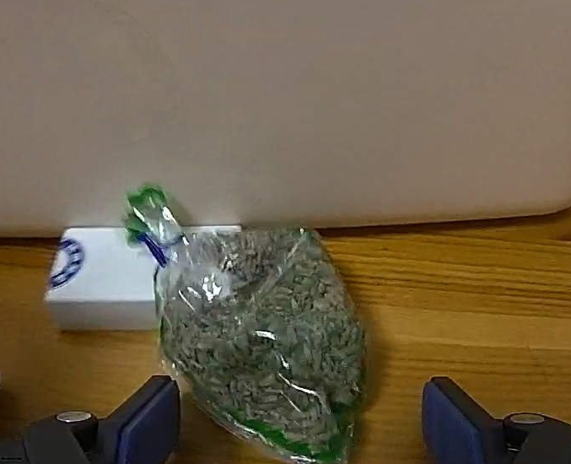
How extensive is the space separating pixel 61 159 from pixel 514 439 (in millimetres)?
150

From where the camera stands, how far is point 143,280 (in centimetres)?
18.6

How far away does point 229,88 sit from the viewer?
16.5 centimetres

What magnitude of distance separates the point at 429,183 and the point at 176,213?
81 mm

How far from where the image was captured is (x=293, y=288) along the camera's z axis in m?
0.14

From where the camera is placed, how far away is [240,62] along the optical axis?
160 mm

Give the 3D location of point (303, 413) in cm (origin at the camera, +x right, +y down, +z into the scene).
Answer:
(0.4, 4.2, 14.2)

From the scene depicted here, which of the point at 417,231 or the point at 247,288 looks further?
the point at 417,231

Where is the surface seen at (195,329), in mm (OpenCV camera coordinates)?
(-20, 22, 140)

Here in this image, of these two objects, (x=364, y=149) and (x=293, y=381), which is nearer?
(x=293, y=381)

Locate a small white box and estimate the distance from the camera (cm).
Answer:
[99,289], 18.5 cm

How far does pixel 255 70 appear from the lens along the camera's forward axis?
16.1 centimetres

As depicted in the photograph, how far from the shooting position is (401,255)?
0.685ft

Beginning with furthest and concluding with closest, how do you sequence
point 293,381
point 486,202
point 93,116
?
point 486,202, point 93,116, point 293,381

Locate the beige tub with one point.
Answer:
(247, 32)

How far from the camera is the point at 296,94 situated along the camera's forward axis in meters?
0.17

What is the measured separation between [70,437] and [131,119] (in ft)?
0.35

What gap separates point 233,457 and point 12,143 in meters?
0.11

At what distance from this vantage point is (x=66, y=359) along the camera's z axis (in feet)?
0.60
